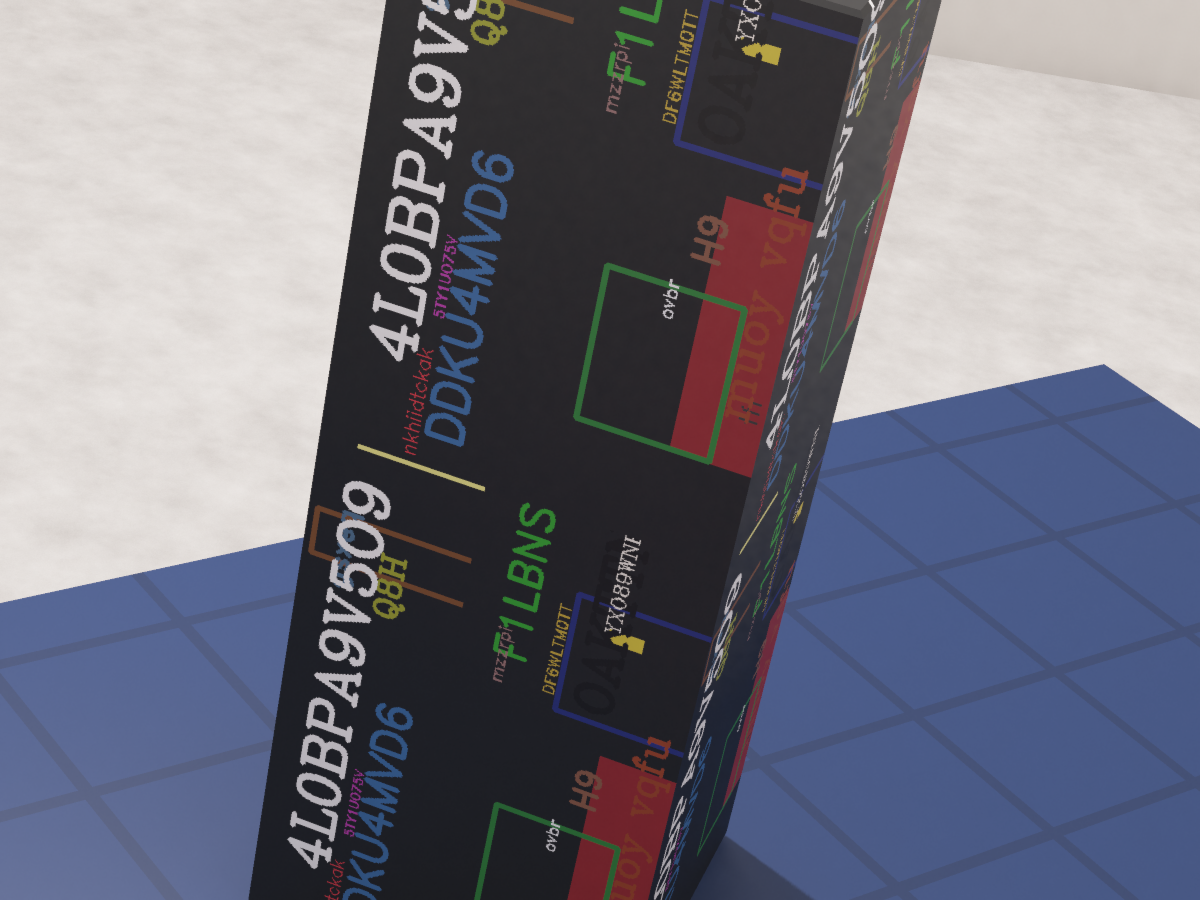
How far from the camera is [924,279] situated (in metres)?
2.727

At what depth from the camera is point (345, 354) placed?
42.0cm

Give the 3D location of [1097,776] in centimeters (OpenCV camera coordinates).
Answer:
(10.1, 6.6, 55.9)

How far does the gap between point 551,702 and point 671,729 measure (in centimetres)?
2.0

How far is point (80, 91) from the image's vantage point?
9.008 feet

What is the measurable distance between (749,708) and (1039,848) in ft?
0.257

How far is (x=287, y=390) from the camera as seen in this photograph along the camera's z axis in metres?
2.301

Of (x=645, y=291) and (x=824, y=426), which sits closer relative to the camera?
(x=645, y=291)

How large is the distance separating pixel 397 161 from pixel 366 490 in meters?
0.056

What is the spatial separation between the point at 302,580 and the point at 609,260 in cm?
8.1

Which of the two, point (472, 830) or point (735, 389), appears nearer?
point (735, 389)

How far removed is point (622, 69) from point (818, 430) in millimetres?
96

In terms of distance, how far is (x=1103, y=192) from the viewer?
3.009 m

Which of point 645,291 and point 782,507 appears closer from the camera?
point 645,291

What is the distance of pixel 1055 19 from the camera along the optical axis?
326.6 centimetres

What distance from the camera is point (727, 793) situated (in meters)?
0.501

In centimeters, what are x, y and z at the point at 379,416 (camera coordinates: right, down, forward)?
(-3.4, -0.5, 42.3)

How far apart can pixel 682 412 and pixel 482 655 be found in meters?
0.058

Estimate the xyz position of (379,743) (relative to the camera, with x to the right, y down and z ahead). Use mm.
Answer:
(-36, 48, 450)

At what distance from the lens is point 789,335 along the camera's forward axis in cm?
39.7

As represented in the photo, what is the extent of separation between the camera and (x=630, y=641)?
1.395 feet
